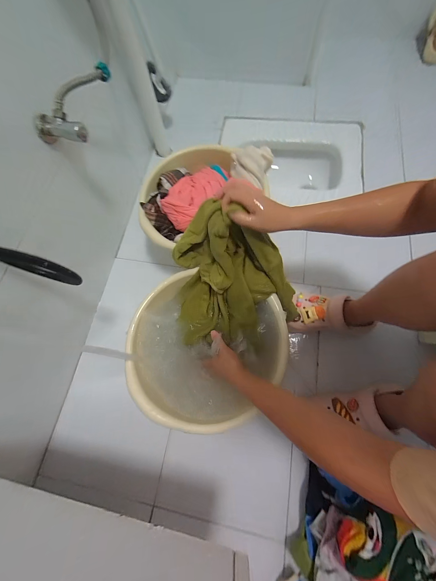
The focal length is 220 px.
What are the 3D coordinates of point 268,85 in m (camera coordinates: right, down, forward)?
(0.226, -0.910, 0.972)

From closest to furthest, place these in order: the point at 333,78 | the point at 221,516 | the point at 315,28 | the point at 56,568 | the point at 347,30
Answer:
the point at 56,568
the point at 221,516
the point at 315,28
the point at 347,30
the point at 333,78

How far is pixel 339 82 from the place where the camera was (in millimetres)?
1034

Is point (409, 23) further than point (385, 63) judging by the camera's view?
No

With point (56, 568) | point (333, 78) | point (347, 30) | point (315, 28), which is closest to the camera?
point (56, 568)

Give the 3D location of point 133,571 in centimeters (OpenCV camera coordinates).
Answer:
(-12.7, 42.2, 32.8)

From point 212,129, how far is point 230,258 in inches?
31.71

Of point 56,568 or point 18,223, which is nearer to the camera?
point 56,568

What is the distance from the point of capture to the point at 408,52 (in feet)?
3.357

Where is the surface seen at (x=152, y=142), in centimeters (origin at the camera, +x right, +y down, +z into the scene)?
(-24.4, -55.2, 81.4)

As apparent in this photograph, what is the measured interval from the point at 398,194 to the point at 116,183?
0.729m

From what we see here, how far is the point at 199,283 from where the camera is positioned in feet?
1.687

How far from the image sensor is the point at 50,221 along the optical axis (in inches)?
21.11

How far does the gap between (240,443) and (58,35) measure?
1.045 meters

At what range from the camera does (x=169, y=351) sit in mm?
485

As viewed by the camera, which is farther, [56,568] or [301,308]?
[301,308]

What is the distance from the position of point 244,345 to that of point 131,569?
381 mm

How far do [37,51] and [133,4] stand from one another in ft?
0.866

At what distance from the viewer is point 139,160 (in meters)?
0.798

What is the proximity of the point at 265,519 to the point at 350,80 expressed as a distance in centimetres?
170.4

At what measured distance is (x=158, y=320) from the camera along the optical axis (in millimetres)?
500

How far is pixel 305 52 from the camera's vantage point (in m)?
0.842

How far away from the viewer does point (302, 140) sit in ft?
2.770
